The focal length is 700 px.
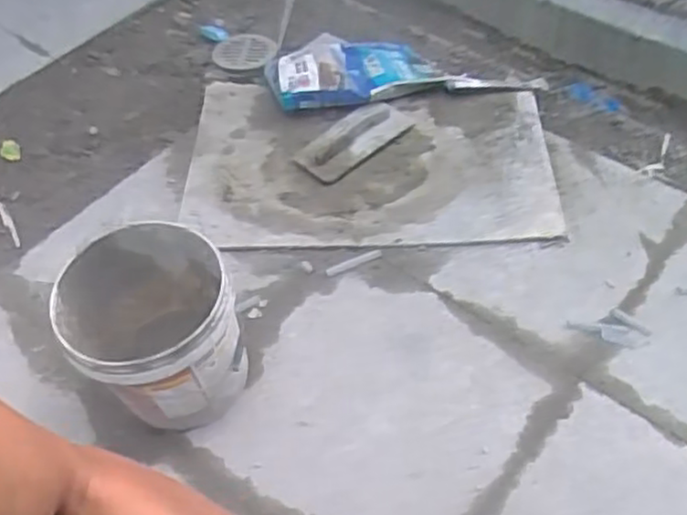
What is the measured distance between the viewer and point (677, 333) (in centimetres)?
135.3

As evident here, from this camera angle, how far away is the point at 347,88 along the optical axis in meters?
1.698

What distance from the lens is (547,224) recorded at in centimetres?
150.8

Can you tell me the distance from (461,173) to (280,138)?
45.4 cm

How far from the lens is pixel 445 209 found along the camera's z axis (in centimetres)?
155.6

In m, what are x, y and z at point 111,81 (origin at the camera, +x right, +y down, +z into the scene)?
(-0.670, -0.509, 2.020)

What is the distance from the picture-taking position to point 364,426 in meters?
1.318

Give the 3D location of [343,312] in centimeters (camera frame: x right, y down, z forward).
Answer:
(-0.1, 11.5, 145.5)

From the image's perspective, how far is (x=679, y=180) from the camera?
1590 mm

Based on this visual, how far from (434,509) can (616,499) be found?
1.026 ft

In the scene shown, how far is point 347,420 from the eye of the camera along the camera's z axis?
4.348ft

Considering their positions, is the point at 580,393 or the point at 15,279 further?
the point at 15,279

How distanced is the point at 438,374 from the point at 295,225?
479 millimetres

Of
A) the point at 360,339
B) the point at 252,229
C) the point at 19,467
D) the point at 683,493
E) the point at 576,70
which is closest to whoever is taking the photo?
the point at 19,467

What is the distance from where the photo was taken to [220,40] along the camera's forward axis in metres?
2.035

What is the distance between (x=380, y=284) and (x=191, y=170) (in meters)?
0.571

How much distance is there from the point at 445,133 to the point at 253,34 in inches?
27.07

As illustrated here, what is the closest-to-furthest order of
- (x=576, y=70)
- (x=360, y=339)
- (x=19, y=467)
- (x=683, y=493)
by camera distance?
(x=19, y=467)
(x=683, y=493)
(x=360, y=339)
(x=576, y=70)

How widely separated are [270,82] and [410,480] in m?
1.027

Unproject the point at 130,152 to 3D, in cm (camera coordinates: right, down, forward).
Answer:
(-56.7, -28.1, 185.8)

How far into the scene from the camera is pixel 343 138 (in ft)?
5.406

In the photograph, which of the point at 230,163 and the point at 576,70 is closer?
the point at 230,163
